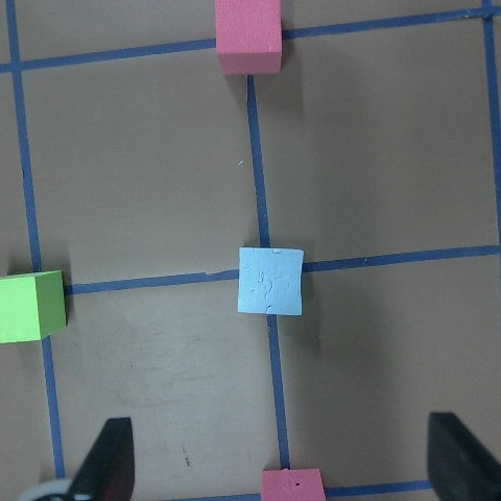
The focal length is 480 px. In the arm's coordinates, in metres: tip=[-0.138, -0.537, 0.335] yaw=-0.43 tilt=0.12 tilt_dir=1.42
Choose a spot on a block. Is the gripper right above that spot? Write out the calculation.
Block: pixel (18, 307)
Where the gripper would land: (267, 316)
Offset right in the image ≈ -0.230 m
Offset up in the image ≈ 0.012 m
Image right, in the arm's axes = (cos(yaw), sin(yaw)) = (cos(-0.43), sin(-0.43)) = (0.909, -0.417)
Image up, in the arm's axes = (-sin(yaw), cos(yaw)) = (0.417, 0.909)
Move = offset right × image right + offset up × image up = -0.230 × (0.909, -0.417) + 0.012 × (0.417, 0.909) = (-0.204, 0.107) m
New position = tip + move = (-0.138, -0.537) + (-0.204, 0.107) = (-0.342, -0.430) m
Length of the move = √((-0.204)² + 0.107²) = 0.230 m
Lined up (within 0.02 m)? 0.230 ≥ 0.02, so no
